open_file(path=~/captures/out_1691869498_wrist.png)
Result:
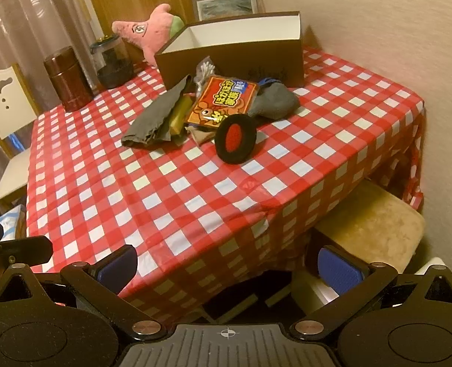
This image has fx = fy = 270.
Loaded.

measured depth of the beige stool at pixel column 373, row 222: 54 centimeters
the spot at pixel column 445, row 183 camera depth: 53 centimeters
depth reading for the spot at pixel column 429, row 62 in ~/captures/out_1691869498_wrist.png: 42 centimeters
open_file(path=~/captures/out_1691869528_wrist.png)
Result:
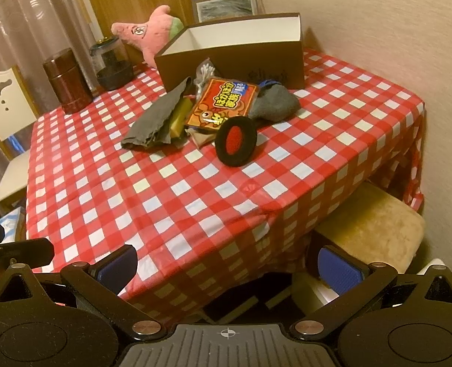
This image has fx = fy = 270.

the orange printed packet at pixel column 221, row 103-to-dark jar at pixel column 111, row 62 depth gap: 24 centimeters
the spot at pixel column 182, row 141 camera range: 54 centimeters
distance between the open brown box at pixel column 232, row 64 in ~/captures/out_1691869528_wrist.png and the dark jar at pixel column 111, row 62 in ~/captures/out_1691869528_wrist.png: 42 centimeters
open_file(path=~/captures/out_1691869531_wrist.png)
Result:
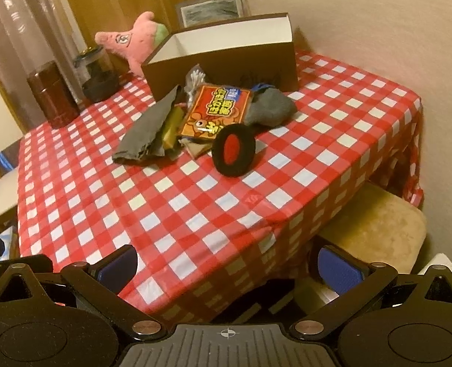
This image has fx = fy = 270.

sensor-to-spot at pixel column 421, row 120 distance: 51 centimeters
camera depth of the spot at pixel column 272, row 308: 92 centimeters
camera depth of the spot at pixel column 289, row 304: 95 centimeters
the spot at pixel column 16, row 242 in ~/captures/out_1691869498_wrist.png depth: 13 centimeters
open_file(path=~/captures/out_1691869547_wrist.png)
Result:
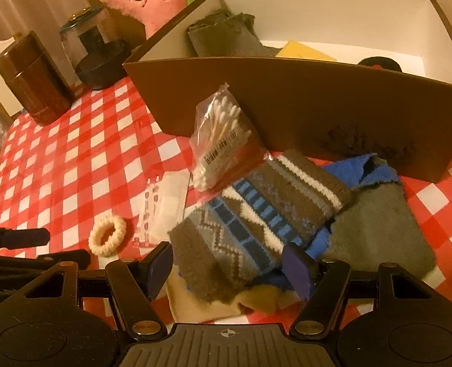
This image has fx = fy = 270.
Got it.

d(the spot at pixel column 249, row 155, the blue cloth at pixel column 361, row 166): 11 centimeters
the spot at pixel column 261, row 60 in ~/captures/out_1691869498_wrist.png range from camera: 55 centimeters
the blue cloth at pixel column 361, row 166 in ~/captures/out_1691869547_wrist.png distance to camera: 22 centimeters
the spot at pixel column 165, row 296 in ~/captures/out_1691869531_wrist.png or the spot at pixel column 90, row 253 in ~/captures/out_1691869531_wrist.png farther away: the spot at pixel column 90, row 253 in ~/captures/out_1691869531_wrist.png
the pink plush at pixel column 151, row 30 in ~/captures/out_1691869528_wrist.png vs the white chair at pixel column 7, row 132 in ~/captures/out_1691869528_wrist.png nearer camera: the pink plush
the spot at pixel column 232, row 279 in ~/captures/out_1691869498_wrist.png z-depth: 46 centimeters
